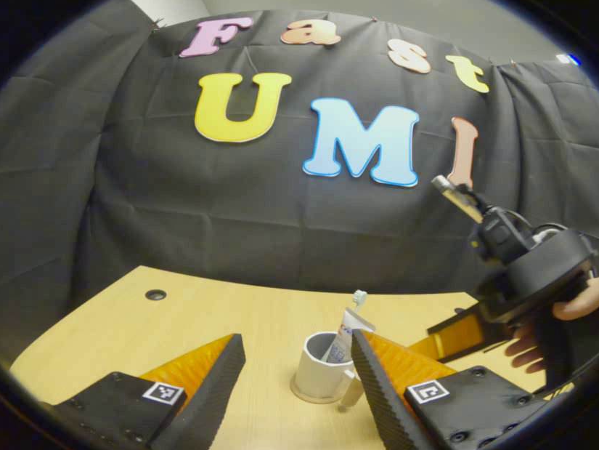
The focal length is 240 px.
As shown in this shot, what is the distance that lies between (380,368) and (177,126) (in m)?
0.94

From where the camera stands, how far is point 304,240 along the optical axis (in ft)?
2.53

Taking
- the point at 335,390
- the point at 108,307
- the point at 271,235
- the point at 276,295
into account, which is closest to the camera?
the point at 335,390

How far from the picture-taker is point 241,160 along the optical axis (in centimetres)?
73.8

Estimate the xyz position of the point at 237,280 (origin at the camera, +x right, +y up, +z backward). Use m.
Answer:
(-0.220, -0.222, -0.774)

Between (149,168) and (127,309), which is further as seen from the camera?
(149,168)

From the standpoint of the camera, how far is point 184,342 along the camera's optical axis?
0.36m

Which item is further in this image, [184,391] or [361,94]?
[361,94]

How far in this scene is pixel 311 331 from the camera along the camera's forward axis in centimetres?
47.9

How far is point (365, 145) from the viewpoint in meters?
0.74

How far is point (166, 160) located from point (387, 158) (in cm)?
79.0

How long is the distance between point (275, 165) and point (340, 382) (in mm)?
700

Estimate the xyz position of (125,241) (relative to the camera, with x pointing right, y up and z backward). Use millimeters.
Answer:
(-697, -71, -742)

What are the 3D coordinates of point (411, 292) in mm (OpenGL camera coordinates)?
(444, -302, -811)

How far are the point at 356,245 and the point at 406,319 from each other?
33.1 centimetres

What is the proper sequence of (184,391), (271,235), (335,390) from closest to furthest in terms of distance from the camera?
(184,391)
(335,390)
(271,235)

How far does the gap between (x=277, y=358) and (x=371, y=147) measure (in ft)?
2.49

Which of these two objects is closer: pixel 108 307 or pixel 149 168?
pixel 108 307

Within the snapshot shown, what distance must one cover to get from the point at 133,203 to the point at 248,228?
1.572 feet

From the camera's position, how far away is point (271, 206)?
757mm

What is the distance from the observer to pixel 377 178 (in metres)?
0.75

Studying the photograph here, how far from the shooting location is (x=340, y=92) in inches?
28.76

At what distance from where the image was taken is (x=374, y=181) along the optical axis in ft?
2.46
